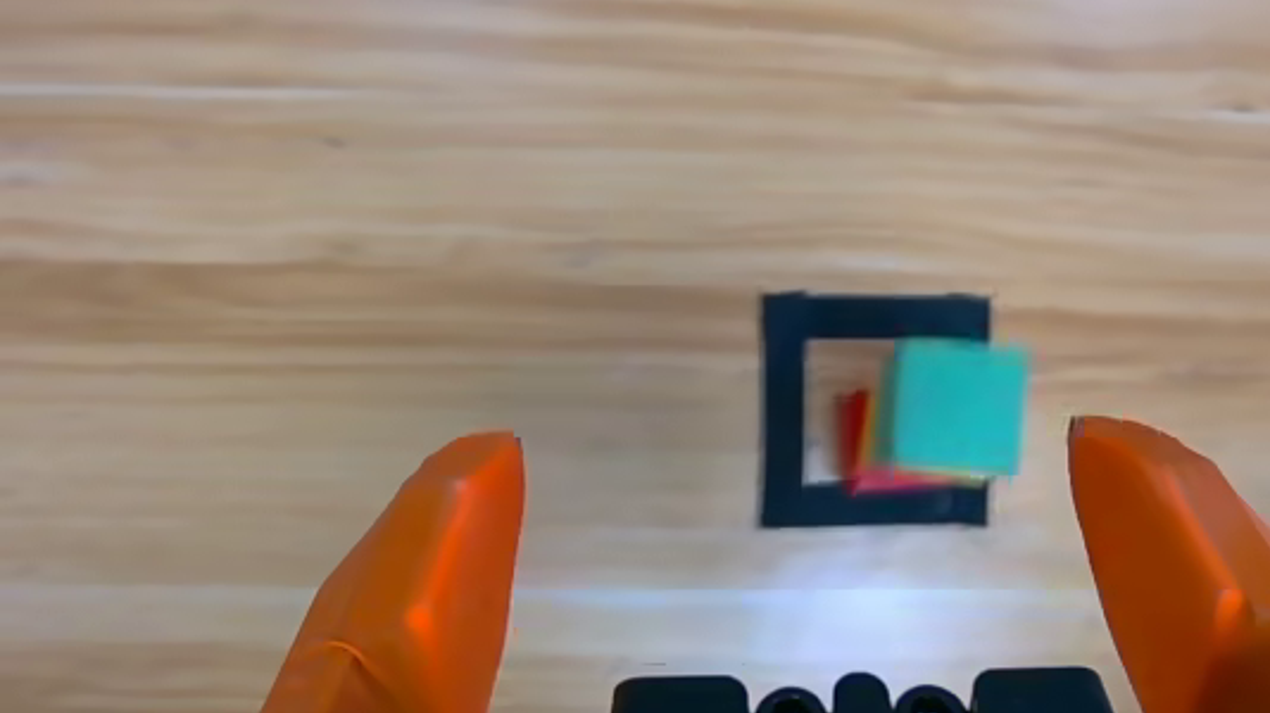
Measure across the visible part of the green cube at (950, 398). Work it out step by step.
Real size ≈ 4.6 cm
Edge pixels: (943, 474), (957, 341)
Size in the image = sqrt((957 - 943)^2 + (474 - 341)^2) = 134 px
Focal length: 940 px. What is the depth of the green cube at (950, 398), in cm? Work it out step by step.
Depth = focal length * real size / size in the image = 940 * 4.6 / 134 = 32.3 cm
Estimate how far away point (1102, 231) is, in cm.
41.4
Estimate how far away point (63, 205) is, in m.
0.40
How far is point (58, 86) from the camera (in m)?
0.41
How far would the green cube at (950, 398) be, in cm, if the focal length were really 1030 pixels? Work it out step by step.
Depth = focal length * real size / size in the image = 1030 * 4.6 / 134 = 35.4 cm
